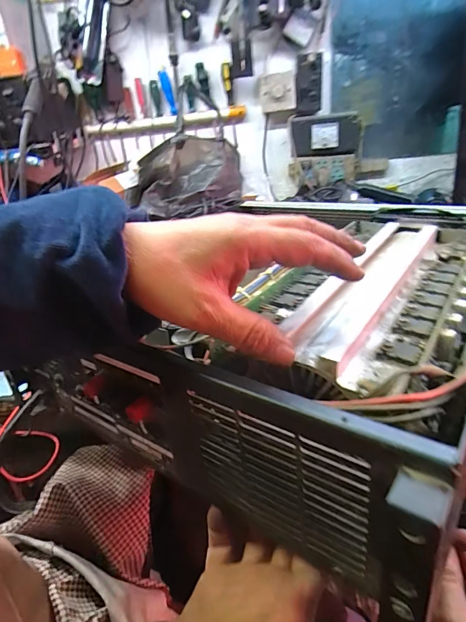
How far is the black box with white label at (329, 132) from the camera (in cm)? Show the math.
Endpoints: (290, 137), (361, 131)
True span ≈ 19.1 cm
Span in pixels = √((361 - 290)² + (137 - 131)²) = 71 px
Focal length ≈ 400 px
Distance from the camera = focal length × true span / span in pixels = 400 × 19.1 / 71 = 107.6 cm
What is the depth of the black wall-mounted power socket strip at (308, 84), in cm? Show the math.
Endpoints: (309, 52), (308, 115)
True span ≈ 16.1 cm
Span in pixels = √((309 - 308)² + (115 - 52)²) = 63 px
Distance from the camera = focal length × true span / span in pixels = 400 × 16.1 / 63 = 102.2 cm
